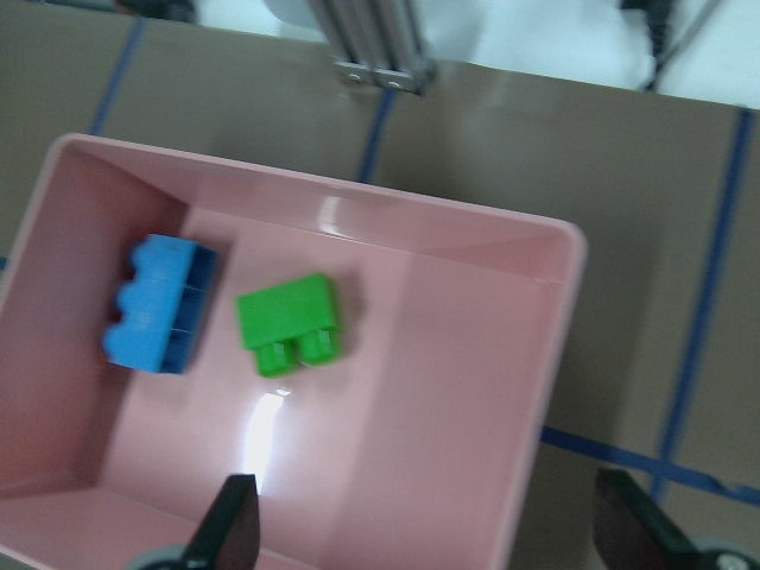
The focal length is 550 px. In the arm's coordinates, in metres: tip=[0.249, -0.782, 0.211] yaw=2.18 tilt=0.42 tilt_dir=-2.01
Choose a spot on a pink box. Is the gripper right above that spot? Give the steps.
Pink box: at (392, 462)
Going straight down, the gripper lands at: (473, 450)
Offset right in the picture ~ -0.054 m
Offset up in the picture ~ -0.007 m
Picture right, in the arm's axes = (cos(yaw), sin(yaw)) = (cos(2.18), sin(2.18)) = (-0.572, 0.820)
Picture up, in the arm's axes = (-sin(yaw), cos(yaw)) = (-0.820, -0.572)
Move = offset right * picture right + offset up * picture up = -0.054 * (-0.572, 0.820) + (-0.007) * (-0.820, -0.572) = (0.037, -0.040) m
Goal = tip + move = (0.249, -0.782) + (0.037, -0.040) = (0.286, -0.822) m
Distance to move = sqrt(0.037**2 + (-0.040)**2) = 0.054 m
Lined up (within 0.02 m)? 0.054 >= 0.02, so no
